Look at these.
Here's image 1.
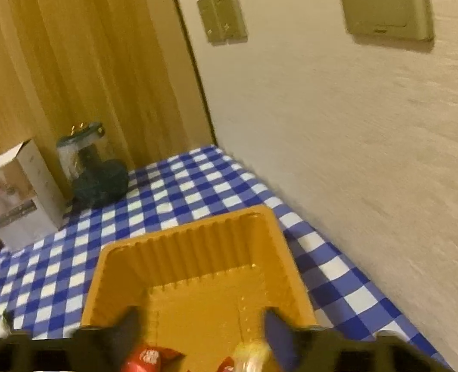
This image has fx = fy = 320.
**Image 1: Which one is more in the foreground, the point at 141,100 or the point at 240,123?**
The point at 240,123

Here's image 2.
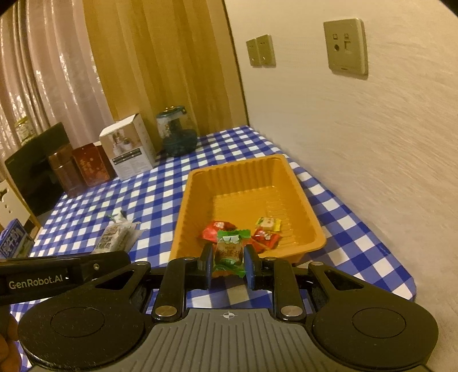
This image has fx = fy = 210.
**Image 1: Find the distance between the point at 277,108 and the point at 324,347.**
373 millimetres

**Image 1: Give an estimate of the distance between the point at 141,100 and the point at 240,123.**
251 millimetres

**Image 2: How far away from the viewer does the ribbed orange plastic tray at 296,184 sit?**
357 millimetres

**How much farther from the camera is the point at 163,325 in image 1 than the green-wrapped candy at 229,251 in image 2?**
190 millimetres

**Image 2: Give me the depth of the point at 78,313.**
46 millimetres

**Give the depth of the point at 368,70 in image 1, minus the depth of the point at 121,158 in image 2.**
-412 millimetres

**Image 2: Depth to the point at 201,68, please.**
673 millimetres

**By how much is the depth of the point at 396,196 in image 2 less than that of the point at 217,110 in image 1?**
452 millimetres

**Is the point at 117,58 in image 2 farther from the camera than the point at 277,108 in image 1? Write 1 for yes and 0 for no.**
1

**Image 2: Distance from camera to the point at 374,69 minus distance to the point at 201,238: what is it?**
-179 millimetres

